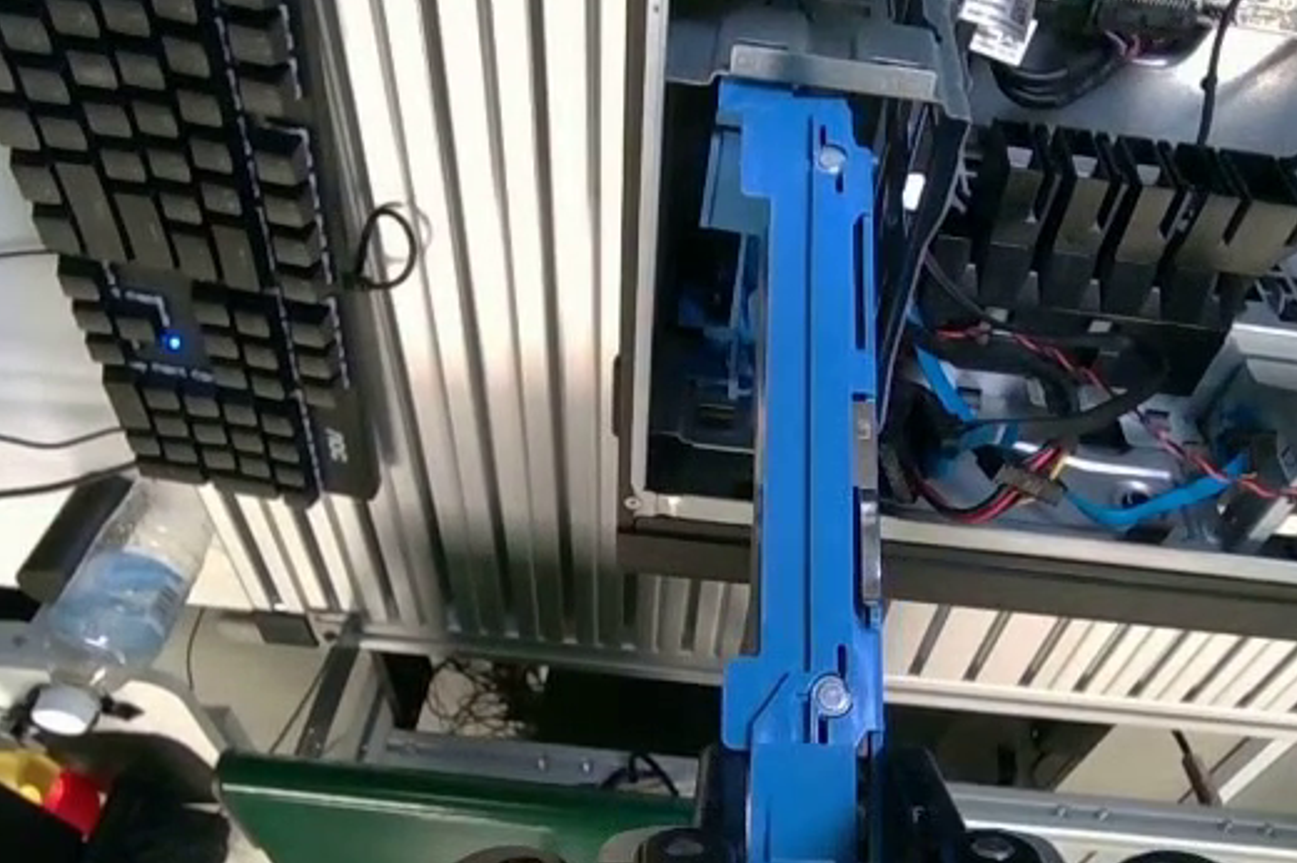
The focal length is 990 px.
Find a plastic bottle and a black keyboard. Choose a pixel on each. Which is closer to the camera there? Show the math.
Plastic bottle: pixel (108, 622), depth ≈ 64.0 cm
Black keyboard: pixel (125, 16), depth ≈ 34.2 cm
Compare the depths: 34.2 < 64.0
Closer: black keyboard
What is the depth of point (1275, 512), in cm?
30.4
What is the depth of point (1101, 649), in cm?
65.1
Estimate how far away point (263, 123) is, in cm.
37.7
